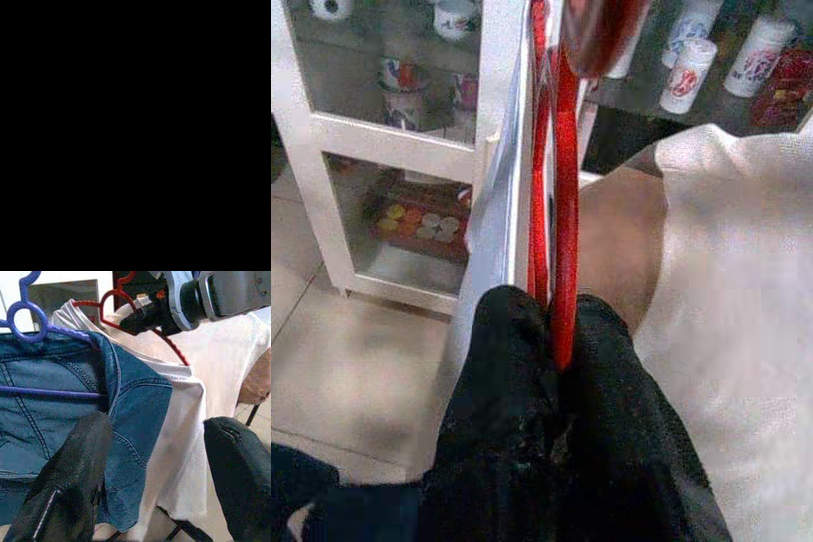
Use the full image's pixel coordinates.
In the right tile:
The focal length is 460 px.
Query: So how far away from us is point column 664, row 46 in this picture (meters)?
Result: about 0.602 m
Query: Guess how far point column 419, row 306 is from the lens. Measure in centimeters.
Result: about 95.5 cm
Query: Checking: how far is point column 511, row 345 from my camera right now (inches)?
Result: about 2.7 in
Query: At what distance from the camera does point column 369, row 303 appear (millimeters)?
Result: about 953 mm
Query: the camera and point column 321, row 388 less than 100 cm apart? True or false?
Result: true
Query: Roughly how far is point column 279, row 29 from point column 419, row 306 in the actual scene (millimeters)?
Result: about 567 mm
